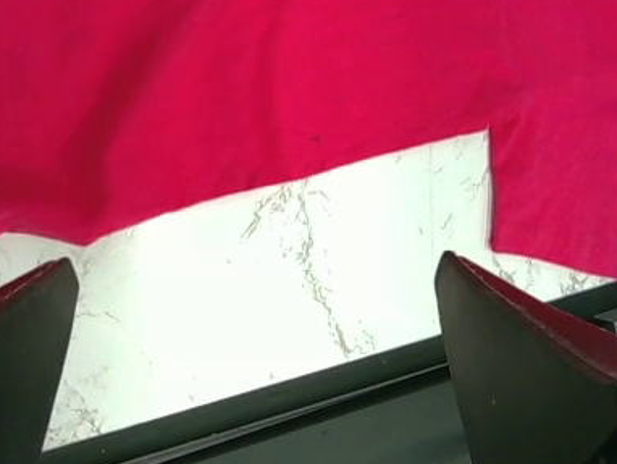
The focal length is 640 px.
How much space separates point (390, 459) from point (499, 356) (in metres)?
0.35

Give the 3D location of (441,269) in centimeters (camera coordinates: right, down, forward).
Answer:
(3.0, 0.8, 14.6)

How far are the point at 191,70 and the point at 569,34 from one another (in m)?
0.30

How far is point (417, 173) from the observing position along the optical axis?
41.8 centimetres

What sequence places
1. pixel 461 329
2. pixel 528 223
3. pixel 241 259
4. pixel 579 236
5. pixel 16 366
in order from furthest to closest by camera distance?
1. pixel 579 236
2. pixel 528 223
3. pixel 241 259
4. pixel 461 329
5. pixel 16 366

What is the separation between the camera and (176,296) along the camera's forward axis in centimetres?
34.4

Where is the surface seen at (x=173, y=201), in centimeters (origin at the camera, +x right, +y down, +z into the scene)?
(-7.1, -1.6, 33.0)

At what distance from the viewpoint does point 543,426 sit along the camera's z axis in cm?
9.7

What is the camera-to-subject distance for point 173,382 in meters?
0.35

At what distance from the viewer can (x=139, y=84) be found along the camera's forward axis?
30.7cm

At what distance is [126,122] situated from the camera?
1.006ft

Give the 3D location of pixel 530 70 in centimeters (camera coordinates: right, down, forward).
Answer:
(15.6, -11.4, 45.1)

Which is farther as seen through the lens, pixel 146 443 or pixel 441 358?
pixel 441 358

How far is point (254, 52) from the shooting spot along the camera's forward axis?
1.114 ft

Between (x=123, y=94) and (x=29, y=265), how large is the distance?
0.10 meters

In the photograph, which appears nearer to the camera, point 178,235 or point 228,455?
point 178,235

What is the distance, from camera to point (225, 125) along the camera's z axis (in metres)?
0.34

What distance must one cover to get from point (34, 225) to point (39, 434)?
0.19 meters

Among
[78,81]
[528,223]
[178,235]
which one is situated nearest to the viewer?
[78,81]

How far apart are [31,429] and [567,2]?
46.4 centimetres

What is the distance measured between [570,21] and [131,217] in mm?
350

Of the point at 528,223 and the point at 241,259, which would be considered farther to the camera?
the point at 528,223

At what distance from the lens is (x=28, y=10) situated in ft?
0.91
